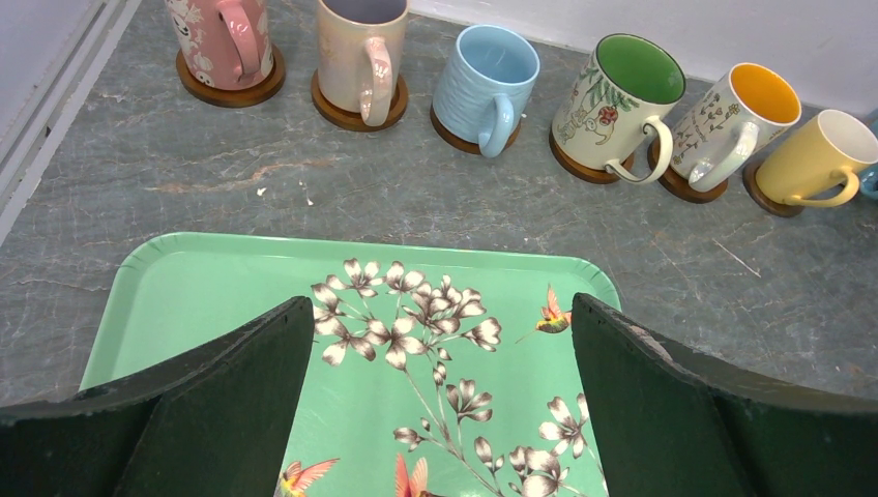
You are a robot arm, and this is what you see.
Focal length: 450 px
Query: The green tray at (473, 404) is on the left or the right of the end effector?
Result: right
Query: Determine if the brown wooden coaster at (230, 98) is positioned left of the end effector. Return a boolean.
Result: true
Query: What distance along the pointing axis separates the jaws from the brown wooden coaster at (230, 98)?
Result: about 33.7 centimetres
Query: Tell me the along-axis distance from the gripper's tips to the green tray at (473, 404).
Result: about 6.0 centimetres
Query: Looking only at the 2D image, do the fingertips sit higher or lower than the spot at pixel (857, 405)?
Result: higher
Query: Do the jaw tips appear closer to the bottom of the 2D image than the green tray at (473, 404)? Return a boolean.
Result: false
